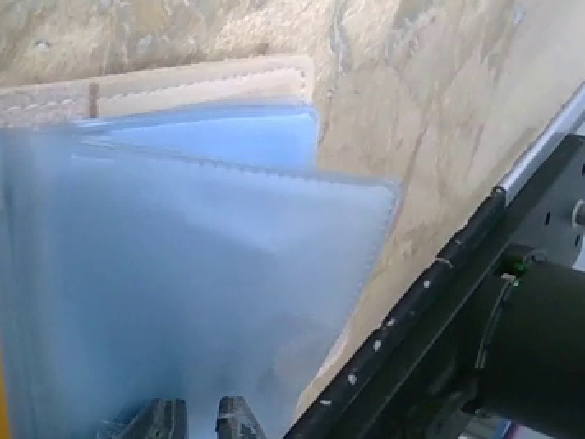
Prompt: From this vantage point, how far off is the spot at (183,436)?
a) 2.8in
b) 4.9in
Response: b)

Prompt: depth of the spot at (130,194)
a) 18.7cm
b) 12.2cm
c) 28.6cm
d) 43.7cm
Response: b)

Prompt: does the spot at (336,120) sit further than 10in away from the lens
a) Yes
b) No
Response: b)

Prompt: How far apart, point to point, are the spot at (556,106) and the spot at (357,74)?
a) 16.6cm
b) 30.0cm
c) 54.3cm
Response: a)

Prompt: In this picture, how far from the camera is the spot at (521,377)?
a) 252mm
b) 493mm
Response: a)

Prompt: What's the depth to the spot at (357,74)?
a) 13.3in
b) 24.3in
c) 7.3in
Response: c)

